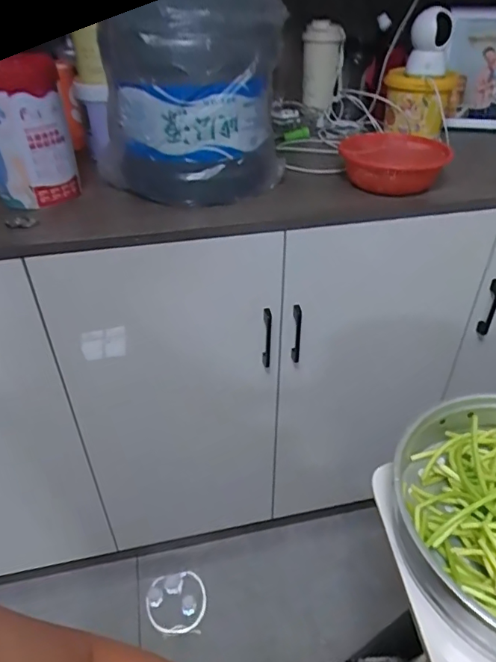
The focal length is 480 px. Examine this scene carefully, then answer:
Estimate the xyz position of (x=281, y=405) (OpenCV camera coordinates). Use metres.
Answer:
(0.069, 0.152, 0.978)

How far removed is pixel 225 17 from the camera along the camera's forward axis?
1.893 feet

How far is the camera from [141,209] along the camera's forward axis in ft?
2.50

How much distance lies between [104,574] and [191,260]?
33.73 inches

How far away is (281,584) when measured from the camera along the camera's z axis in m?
1.21

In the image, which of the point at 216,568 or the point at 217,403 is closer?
the point at 217,403

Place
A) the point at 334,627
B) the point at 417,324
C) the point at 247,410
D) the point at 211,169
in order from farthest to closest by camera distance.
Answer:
the point at 334,627
the point at 247,410
the point at 417,324
the point at 211,169

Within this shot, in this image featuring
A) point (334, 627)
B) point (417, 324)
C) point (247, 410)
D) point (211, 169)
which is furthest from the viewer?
point (334, 627)

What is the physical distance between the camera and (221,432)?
1.04 metres

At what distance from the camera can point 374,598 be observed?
1165mm

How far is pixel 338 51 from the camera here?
1095mm

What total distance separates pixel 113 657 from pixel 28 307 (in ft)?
1.73

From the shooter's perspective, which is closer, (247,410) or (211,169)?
(211,169)

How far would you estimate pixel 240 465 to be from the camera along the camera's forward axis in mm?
1113

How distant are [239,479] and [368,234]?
0.67 metres

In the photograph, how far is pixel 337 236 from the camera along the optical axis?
74.5 cm

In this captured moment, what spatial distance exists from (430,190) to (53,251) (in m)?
0.61

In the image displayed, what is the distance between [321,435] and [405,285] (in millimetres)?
395

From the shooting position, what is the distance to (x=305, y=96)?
1091 mm

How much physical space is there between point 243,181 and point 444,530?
58.9 centimetres

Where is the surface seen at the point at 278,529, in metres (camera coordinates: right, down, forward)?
(0.079, 0.521, 1.258)

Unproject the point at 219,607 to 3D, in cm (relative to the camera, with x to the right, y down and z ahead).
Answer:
(-7.2, 68.6, 119.2)
